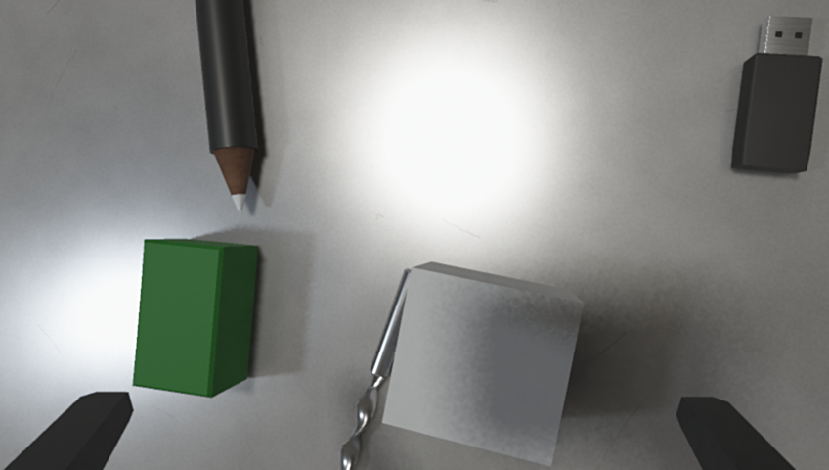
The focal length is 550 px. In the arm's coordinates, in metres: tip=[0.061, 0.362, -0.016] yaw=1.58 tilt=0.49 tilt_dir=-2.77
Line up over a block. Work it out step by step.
Block: pixel (484, 360)
Spot straight below the gripper: (447, 339)
Error right in the image ≈ 0.010 m
Error up in the image ≈ -0.005 m
Image right, in the arm's axes = (cos(yaw), sin(yaw)) = (cos(1.58), sin(1.58)) = (-0.009, 1.000)
Image up, in the arm's axes = (-sin(yaw), cos(yaw)) = (-1.000, -0.009)
Move = error right · image right + error up · image up = 0.010 · (-0.009, 1.000) + (-0.005) · (-1.000, -0.009) = (0.005, 0.010) m
Target = tip + move = (0.061, 0.362) + (0.005, 0.010) = (0.066, 0.372) m
Distance to move = √(0.005² + 0.010²) = 0.011 m
Lined up before moving (within 0.02 m)? 0.011 < 0.02, so yes
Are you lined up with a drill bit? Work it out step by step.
Drill bit: pixel (377, 375)
Spot straight below the gripper: (447, 339)
Error right in the image ≈ -0.026 m
Error up in the image ≈ -0.019 m
Image right, in the arm's axes = (cos(yaw), sin(yaw)) = (cos(1.58), sin(1.58)) = (-0.009, 1.000)
Image up, in the arm's axes = (-sin(yaw), cos(yaw)) = (-1.000, -0.009)
Move = error right · image right + error up · image up = -0.026 · (-0.009, 1.000) + (-0.019) · (-1.000, -0.009) = (0.019, -0.026) m
Target = tip + move = (0.061, 0.362) + (0.019, -0.026) = (0.080, 0.336) m
Distance to move = √(0.019² + (-0.026)²) = 0.032 m
Lined up (within 0.02 m)? 0.032 ≥ 0.02, so no
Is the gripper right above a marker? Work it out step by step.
Marker: pixel (228, 91)
Spot straight below the gripper: (447, 339)
Error right in the image ≈ -0.077 m
Error up in the image ≈ 0.076 m
Image right, in the arm's axes = (cos(yaw), sin(yaw)) = (cos(1.58), sin(1.58)) = (-0.009, 1.000)
Image up, in the arm's axes = (-sin(yaw), cos(yaw)) = (-1.000, -0.009)
Move = error right · image right + error up · image up = -0.077 · (-0.009, 1.000) + 0.076 · (-1.000, -0.009) = (-0.075, -0.078) m
Target = tip + move = (0.061, 0.362) + (-0.075, -0.078) = (-0.014, 0.284) m
Distance to move = √((-0.075)² + (-0.078)²) = 0.108 m
Lined up (within 0.02 m)? 0.108 ≥ 0.02, so no
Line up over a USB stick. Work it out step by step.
USB stick: pixel (778, 99)
Spot straight below the gripper: (447, 339)
Error right in the image ≈ 0.094 m
Error up in the image ≈ 0.069 m
Image right, in the arm's axes = (cos(yaw), sin(yaw)) = (cos(1.58), sin(1.58)) = (-0.009, 1.000)
Image up, in the arm's axes = (-sin(yaw), cos(yaw)) = (-1.000, -0.009)
Move = error right · image right + error up · image up = 0.094 · (-0.009, 1.000) + 0.069 · (-1.000, -0.009) = (-0.070, 0.093) m
Target = tip + move = (0.061, 0.362) + (-0.070, 0.093) = (-0.009, 0.455) m
Distance to move = √((-0.070)² + 0.093²) = 0.116 m
Lined up before moving (within 0.02 m)? 0.116 ≥ 0.02, so no
